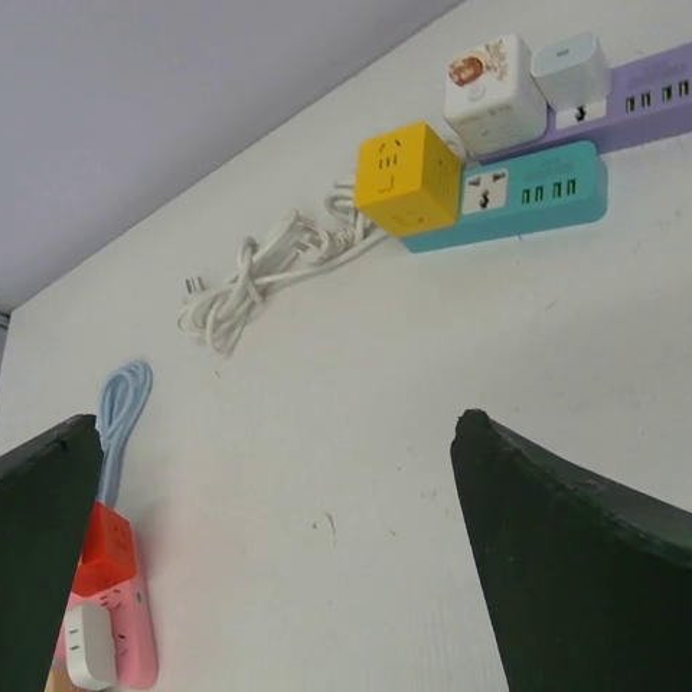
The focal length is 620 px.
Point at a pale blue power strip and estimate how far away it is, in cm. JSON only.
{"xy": [532, 193], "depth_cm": 44.2}
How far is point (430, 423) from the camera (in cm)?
46.3
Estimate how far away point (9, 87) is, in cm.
68.3
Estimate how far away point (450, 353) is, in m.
0.473
